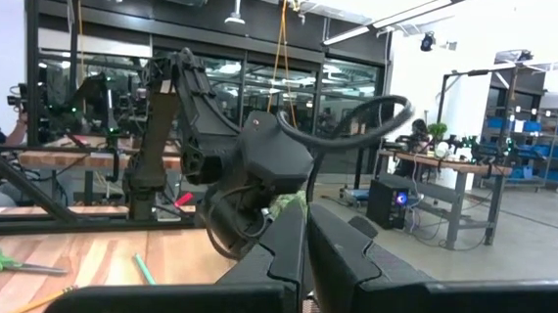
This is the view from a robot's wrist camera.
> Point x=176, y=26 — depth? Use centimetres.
about 454.5 cm
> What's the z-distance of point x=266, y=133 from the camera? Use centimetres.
about 27.6 cm
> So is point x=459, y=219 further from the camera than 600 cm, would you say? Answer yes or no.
no
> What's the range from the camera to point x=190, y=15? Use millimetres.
about 4588 mm
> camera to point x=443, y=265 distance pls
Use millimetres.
about 2647 mm
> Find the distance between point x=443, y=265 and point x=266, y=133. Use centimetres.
about 291.1 cm
